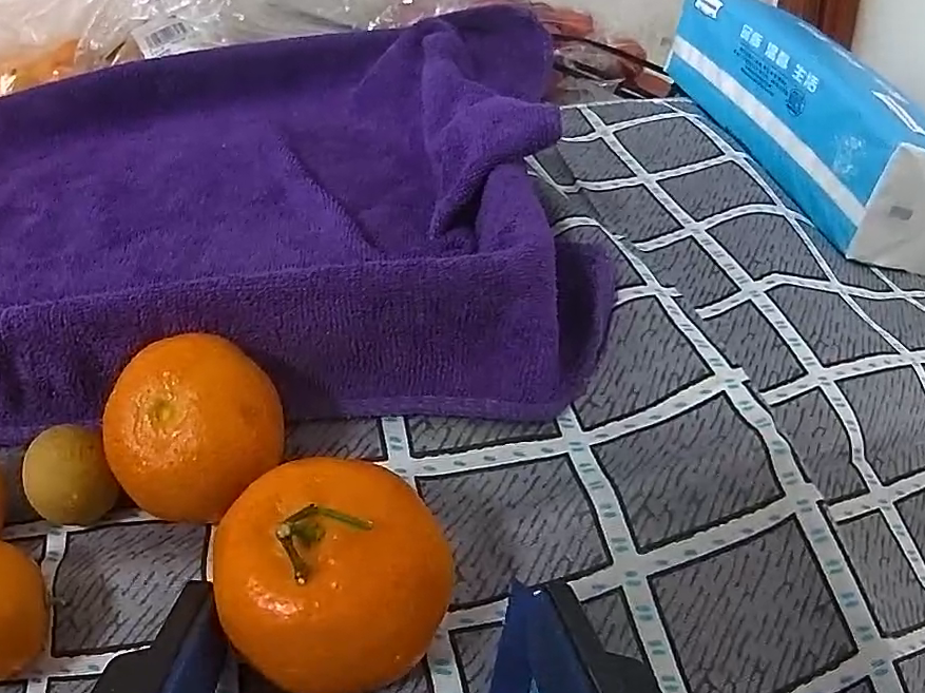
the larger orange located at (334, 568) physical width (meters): 0.04
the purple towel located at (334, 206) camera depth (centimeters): 20
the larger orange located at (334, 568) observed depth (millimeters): 97
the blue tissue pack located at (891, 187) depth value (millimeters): 159
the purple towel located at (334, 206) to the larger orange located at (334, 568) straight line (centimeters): 14
